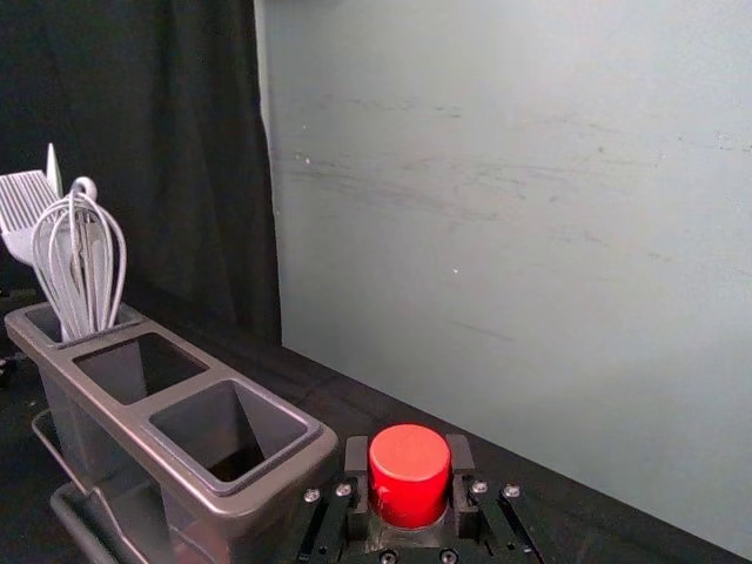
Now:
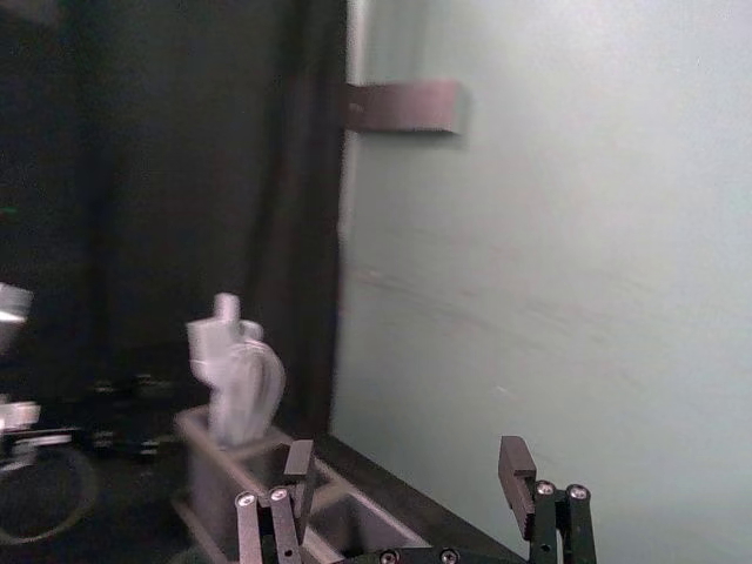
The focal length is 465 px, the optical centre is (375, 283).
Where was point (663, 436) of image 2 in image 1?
[629, 295]
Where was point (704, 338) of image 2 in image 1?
[674, 179]
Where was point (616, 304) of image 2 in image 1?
[575, 154]
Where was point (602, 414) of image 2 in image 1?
[564, 281]
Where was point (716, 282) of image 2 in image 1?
[688, 109]
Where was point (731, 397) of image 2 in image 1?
[702, 242]
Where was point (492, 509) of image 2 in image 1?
[456, 397]
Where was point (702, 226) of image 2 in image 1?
[674, 40]
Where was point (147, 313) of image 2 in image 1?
hidden
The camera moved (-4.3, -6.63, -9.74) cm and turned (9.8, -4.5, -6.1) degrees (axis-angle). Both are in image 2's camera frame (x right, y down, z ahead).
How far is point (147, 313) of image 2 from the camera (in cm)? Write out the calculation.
Same point in image 1: hidden, so can't triangulate
Depth ≈ 89.7 cm
